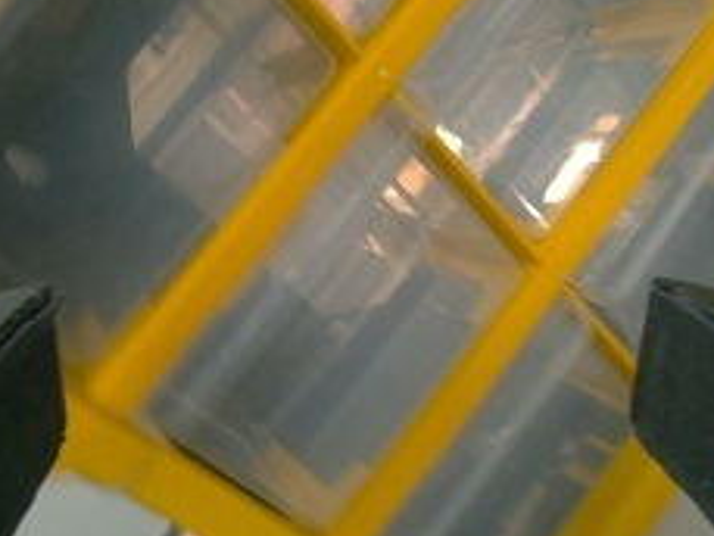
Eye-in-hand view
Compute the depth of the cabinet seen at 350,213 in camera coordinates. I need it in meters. About 0.196m.
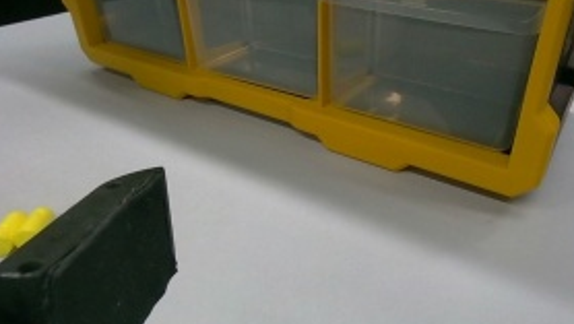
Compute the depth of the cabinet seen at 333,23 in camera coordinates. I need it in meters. About 0.257m.
